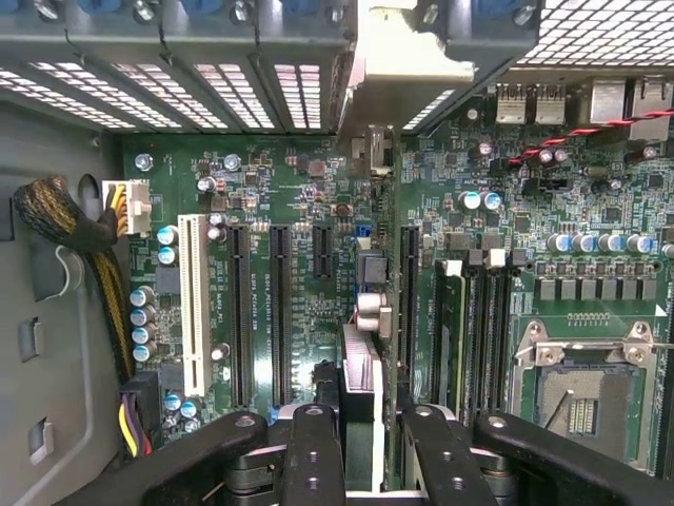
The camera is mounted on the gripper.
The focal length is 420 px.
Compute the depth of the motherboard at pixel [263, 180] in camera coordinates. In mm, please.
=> About 199 millimetres
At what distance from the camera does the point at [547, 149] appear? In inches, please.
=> About 8 inches
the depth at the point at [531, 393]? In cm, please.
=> About 21 centimetres
